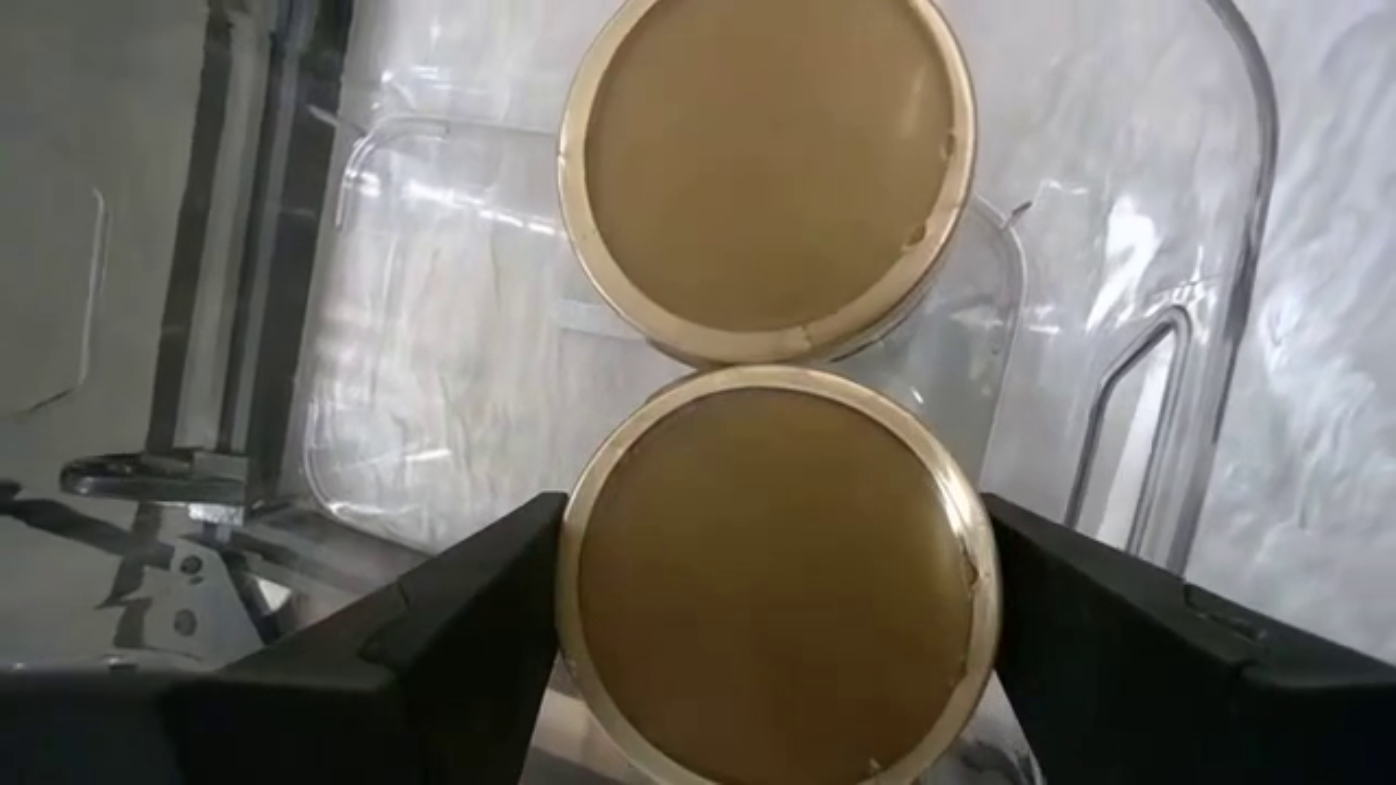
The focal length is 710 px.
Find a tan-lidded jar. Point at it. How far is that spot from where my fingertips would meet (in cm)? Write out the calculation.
Where the fingertips would meet: at (769, 523), depth ≈ 11.0 cm
Tan-lidded jar: at (779, 576), depth ≈ 8.8 cm
Forward = object depth − fingertip depth = 8.8 − 11.0 = -2.2 cm
Right of the fingertips ≈ -0.1 cm
Down from the fingertips ≈ 0.3 cm
Distance = √(forward² + right² + down²) = √((-2.2)² + (-0.1)² + 0.3²) = 2.2 cm
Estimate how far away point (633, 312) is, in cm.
10.1
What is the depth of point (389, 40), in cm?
24.4
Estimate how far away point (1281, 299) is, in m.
0.18
